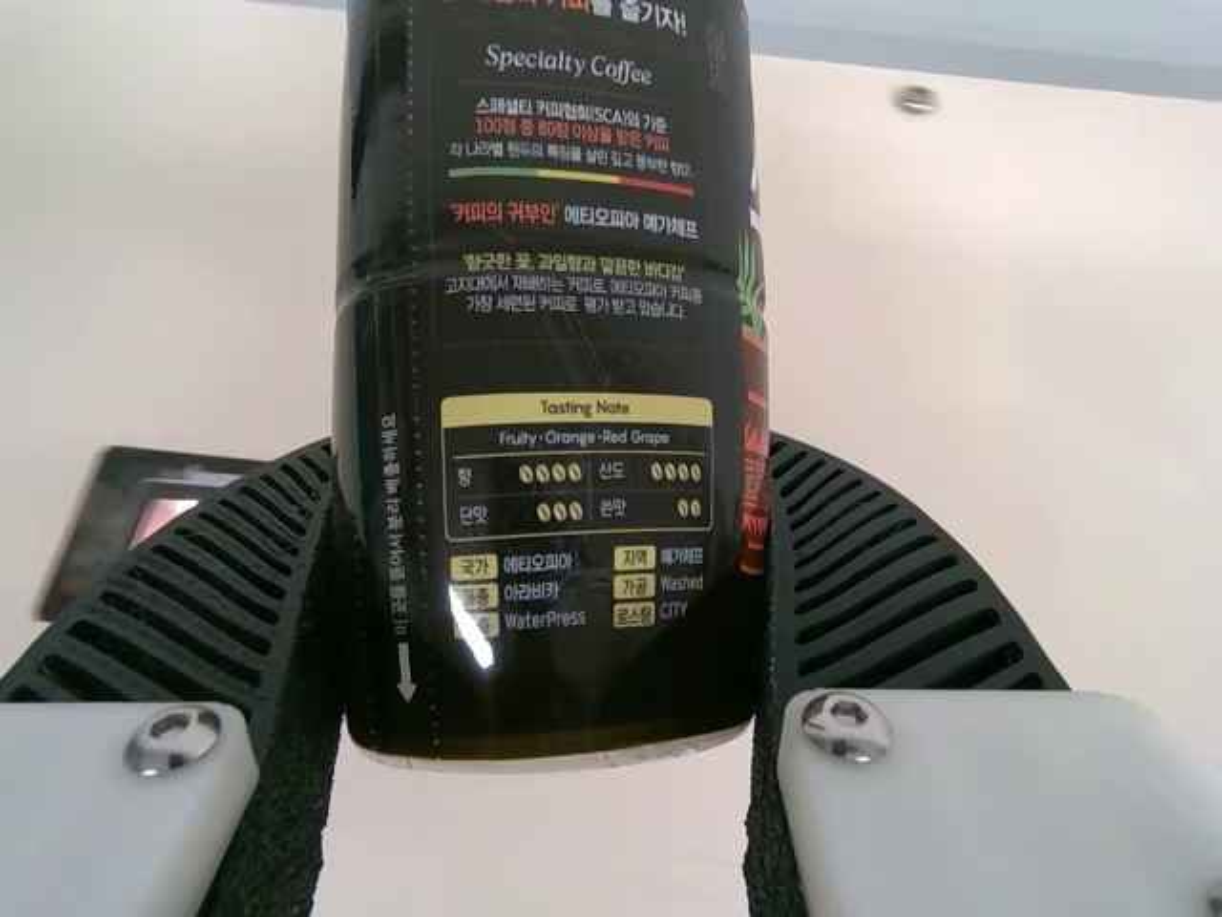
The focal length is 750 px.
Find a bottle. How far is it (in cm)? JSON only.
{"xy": [556, 251], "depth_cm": 8.7}
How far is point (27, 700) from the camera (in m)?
0.072
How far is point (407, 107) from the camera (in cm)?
8.9
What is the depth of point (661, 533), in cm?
8.8
